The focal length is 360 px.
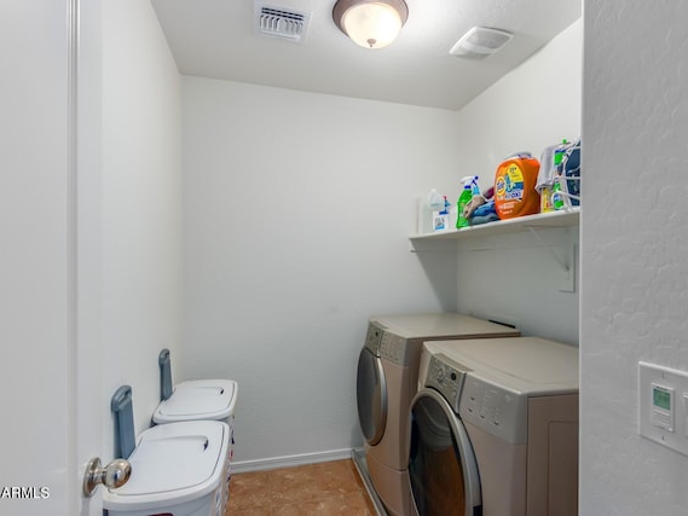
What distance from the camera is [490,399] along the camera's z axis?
1.03 meters

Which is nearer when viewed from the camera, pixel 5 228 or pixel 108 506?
pixel 5 228

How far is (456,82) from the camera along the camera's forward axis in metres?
2.25

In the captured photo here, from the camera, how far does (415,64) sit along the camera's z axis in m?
2.04

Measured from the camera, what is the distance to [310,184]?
7.84 ft

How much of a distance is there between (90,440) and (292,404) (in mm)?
1766

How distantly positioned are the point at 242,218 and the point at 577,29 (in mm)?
2018

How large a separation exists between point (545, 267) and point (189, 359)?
2100 mm

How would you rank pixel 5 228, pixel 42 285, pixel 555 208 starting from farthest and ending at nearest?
pixel 555 208 > pixel 42 285 > pixel 5 228

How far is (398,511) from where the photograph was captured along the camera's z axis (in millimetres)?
1683

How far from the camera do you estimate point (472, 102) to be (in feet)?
8.15

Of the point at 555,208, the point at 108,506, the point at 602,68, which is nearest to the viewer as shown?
the point at 602,68

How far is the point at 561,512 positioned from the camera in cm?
100

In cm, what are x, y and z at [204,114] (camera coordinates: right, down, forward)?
(-86, -89, 224)

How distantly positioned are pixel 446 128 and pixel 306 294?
1588 mm

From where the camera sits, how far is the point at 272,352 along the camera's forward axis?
233 cm

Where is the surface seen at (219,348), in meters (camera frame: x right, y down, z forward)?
(-0.78, 0.57, 2.25)

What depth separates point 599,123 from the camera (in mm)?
740

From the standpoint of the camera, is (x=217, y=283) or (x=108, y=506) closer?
(x=108, y=506)

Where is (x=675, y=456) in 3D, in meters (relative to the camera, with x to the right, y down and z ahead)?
(0.57, 0.34, 0.60)

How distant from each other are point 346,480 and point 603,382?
1901 millimetres

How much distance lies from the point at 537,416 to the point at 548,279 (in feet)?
3.35
